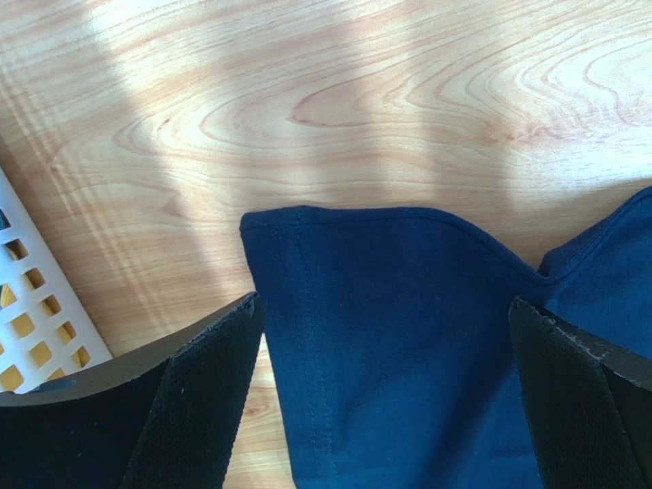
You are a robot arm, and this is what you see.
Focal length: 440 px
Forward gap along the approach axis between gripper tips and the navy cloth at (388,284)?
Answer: 0.008 m ahead.
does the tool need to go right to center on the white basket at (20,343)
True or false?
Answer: False.
